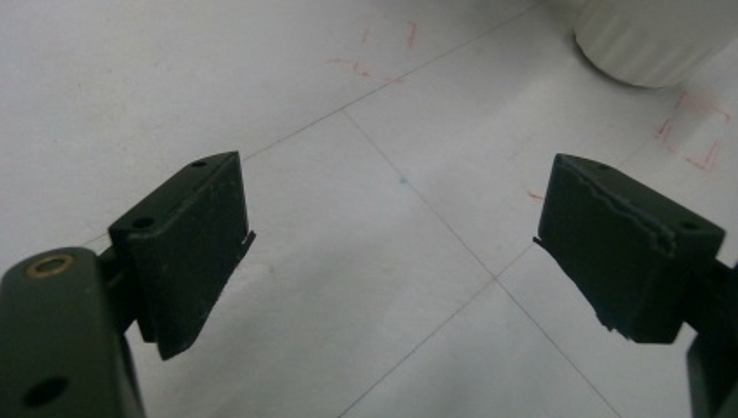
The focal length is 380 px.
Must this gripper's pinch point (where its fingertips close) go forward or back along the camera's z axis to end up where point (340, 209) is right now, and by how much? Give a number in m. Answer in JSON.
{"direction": "forward", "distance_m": 0.032}

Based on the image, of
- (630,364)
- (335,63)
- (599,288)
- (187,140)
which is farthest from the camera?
(335,63)

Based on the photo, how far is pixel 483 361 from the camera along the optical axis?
121 mm

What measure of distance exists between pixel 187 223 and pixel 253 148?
0.08 m

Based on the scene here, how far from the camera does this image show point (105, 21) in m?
0.17

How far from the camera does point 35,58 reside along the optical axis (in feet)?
0.51

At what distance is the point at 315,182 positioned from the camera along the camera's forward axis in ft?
0.47

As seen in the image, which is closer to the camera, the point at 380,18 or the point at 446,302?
the point at 446,302

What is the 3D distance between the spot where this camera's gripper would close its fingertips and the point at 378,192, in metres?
0.04

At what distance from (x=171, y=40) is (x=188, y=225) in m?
0.14

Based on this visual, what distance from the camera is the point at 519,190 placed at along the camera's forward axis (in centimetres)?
15.3

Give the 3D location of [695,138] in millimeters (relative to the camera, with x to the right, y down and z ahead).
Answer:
(153, -33, 176)

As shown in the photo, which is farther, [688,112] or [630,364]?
[688,112]

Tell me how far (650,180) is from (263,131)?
0.541 ft

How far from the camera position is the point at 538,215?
14.8cm

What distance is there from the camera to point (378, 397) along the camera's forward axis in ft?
0.37

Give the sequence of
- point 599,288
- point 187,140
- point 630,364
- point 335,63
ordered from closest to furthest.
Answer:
point 599,288 < point 630,364 < point 187,140 < point 335,63

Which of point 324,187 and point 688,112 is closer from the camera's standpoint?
point 324,187

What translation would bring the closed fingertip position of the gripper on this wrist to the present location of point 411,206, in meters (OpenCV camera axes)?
(0.011, 0.004, 0.036)

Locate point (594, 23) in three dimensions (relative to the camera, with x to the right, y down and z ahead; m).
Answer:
(0.106, -0.087, 0.176)

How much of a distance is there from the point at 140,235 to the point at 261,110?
0.10m

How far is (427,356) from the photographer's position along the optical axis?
119 millimetres

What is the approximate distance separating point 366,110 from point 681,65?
141 millimetres

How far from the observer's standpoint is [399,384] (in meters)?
0.12

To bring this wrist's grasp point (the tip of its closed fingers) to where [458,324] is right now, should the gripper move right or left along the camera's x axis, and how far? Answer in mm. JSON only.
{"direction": "right", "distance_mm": 25}

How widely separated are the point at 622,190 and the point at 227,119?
137 mm

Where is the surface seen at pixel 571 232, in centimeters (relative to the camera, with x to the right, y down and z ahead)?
(4.7, 0.5, 8.7)
